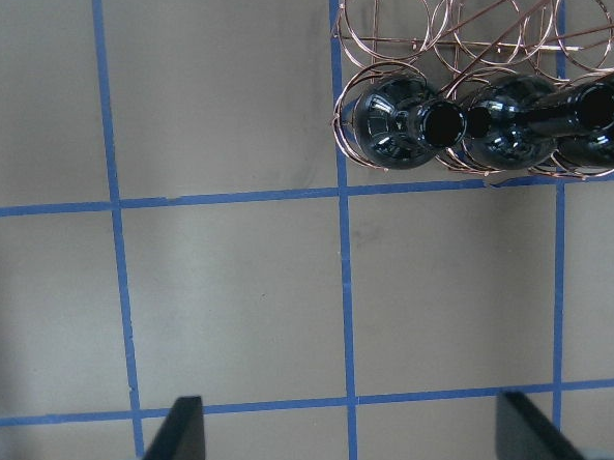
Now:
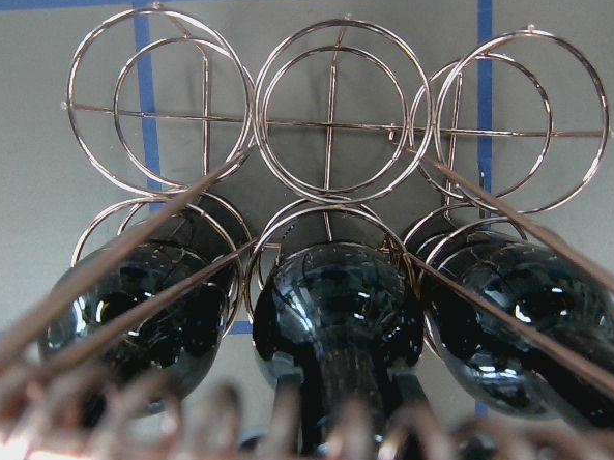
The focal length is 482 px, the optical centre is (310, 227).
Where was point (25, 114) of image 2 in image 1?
[252, 39]
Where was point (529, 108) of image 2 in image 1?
[590, 32]
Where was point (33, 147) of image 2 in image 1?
[256, 61]
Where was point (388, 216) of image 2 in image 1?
hidden
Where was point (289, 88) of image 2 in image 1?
[430, 19]
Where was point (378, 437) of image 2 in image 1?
on the gripper
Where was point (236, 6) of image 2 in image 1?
out of view
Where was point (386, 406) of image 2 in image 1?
on the gripper
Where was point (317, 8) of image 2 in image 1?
out of view
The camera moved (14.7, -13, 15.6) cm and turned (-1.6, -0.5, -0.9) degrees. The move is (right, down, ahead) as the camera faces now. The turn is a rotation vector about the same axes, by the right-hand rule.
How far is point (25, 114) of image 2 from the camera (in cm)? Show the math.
Match in image 1: (252, 39)
Lens distortion: small
Corrected for the turn = (252, 39) rotated by (1.6, 0.5, 0.9) degrees = (259, 23)
Shift in x = 259 - 25 = 234 px
Pixels from centre = 259 - 310 = -51 px
Depth = (focal length × move right - pixels from centre × move ahead) / shift = (482 × 14.7 - (-51) × 15.6) / 234 = (7085.4 - (-795.6)) / 234 = 7881 / 234 = 33.7 cm
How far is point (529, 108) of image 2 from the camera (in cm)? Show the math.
Match in image 1: (590, 32)
Lens distortion: small
Corrected for the turn = (590, 32) rotated by (1.6, 0.5, 0.9) degrees = (602, 20)
Shift in y = 20 - 108 = -88 px
Pixels from centre = 20 - 227 = -207 px
Depth = (focal length × move down - pixels from centre × move ahead) / shift = (482 × (-13) - (-207) × 15.6) / (-88) = (-6266 - (-3229.2)) / (-88) = -3036.8 / (-88) = 34.5 cm
